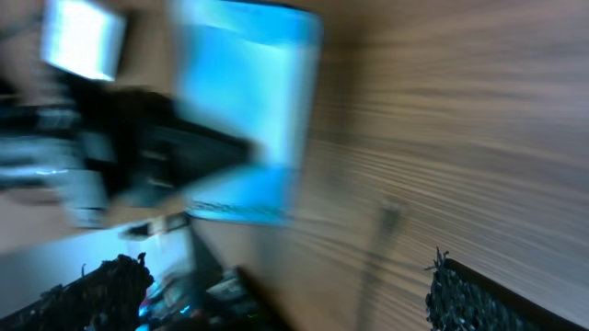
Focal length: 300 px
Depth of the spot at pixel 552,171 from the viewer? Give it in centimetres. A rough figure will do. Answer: 14cm from the camera.
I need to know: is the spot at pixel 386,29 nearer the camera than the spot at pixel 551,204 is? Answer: No.
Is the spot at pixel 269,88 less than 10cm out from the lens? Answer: No.
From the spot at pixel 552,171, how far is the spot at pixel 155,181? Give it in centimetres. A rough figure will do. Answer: 22cm or so.
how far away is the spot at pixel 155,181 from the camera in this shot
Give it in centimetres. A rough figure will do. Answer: The spot at pixel 155,181 sits about 19cm away.
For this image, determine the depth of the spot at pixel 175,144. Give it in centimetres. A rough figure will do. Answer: Estimated at 18cm.
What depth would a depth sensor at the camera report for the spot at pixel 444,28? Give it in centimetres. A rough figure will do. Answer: Estimated at 17cm.
